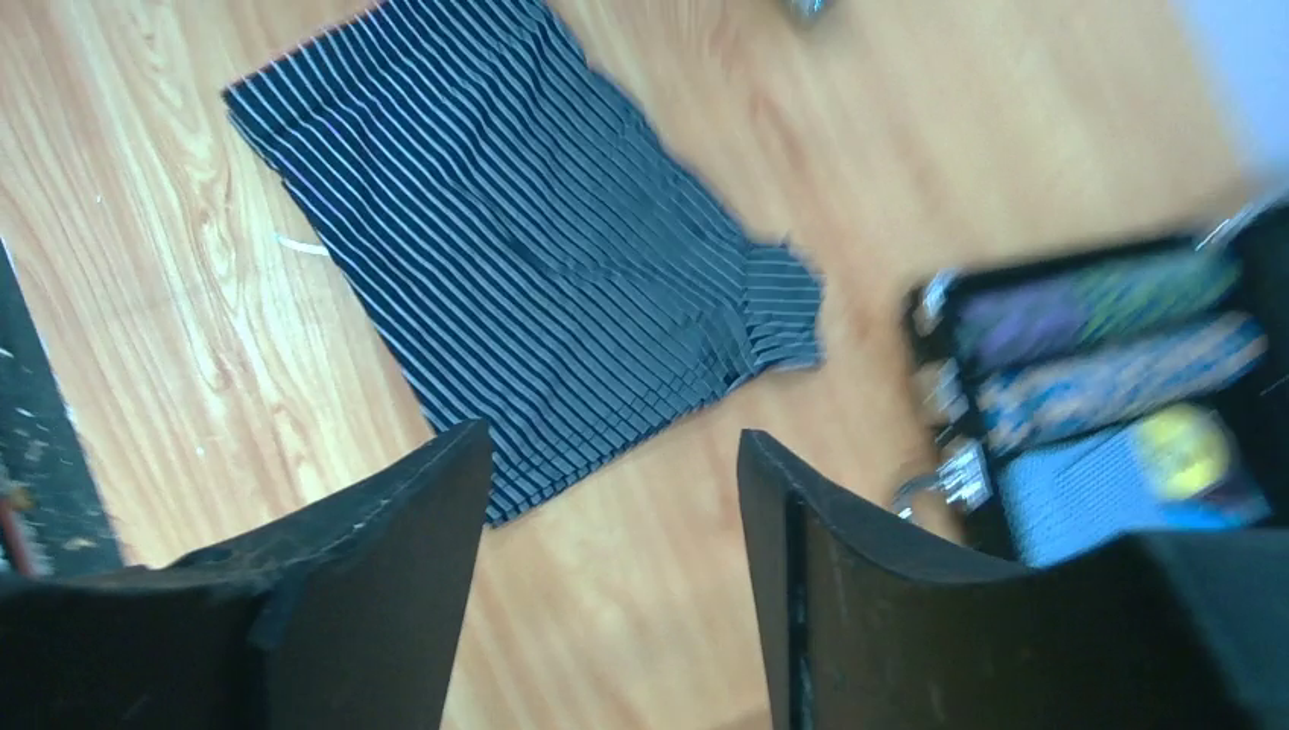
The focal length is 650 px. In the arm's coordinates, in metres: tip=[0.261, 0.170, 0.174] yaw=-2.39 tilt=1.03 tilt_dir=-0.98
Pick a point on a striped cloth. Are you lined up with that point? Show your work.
Striped cloth: at (579, 303)
Where the gripper would land if it went straight down: (544, 444)
Error right in the image ≈ 0.017 m
Error up in the image ≈ 0.068 m
Image right, in the arm's axes = (cos(yaw), sin(yaw)) = (cos(-2.39), sin(-2.39)) = (-0.731, -0.683)
Image up, in the arm's axes = (-sin(yaw), cos(yaw)) = (0.683, -0.731)
Move = error right × image right + error up × image up = 0.017 × (-0.731, -0.683) + 0.068 × (0.683, -0.731) = (0.034, -0.061) m
Target = tip + move = (0.261, 0.170) + (0.034, -0.061) = (0.295, 0.109) m
Length of the move = √(0.034² + (-0.061)²) = 0.070 m
Lined up (within 0.02 m)? 0.070 ≥ 0.02, so no
